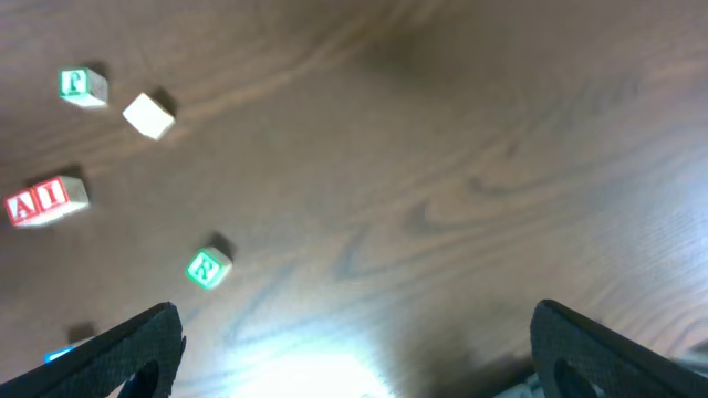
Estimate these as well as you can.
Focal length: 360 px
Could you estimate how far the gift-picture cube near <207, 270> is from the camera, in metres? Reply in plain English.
The z-distance from the camera to the gift-picture cube near <207, 270> is 0.35 metres.
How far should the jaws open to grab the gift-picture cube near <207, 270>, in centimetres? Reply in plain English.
A grasp on the gift-picture cube near <207, 270> requires a jaw opening of about 3 centimetres.
